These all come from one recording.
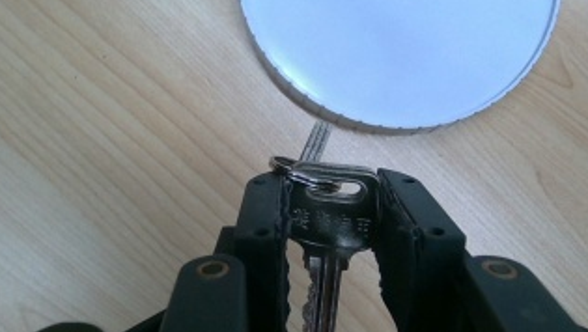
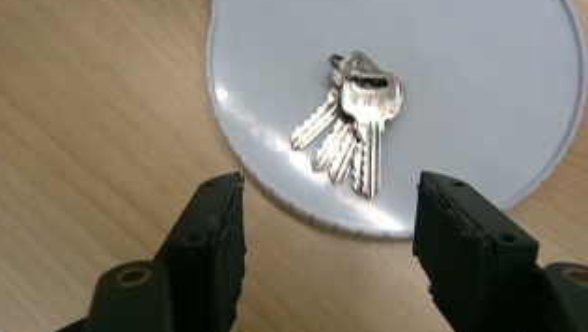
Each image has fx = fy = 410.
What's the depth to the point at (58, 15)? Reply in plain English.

Around 21.3 centimetres.

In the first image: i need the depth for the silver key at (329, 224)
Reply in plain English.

The silver key at (329, 224) sits about 8.9 centimetres away.

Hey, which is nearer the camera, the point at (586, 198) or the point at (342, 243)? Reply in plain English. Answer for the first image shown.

The point at (342, 243), I think.

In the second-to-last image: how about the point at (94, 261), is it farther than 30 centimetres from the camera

no

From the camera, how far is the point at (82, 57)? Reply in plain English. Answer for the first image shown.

The point at (82, 57) sits about 21.6 centimetres away.

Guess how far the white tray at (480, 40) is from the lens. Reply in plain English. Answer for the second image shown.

Roughly 18.5 centimetres.

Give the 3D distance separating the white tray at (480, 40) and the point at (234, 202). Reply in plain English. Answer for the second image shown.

Looks like 15.2 centimetres.

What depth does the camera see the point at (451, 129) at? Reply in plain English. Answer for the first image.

It's about 21.7 centimetres away.

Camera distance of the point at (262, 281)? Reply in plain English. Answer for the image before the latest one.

7.4 centimetres or so.

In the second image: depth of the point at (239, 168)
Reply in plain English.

The camera is 18.7 centimetres from the point at (239, 168).

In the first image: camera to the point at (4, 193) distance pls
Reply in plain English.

Roughly 20.9 centimetres from the viewpoint.

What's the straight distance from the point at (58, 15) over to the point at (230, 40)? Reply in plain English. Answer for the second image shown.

Around 9.8 centimetres.

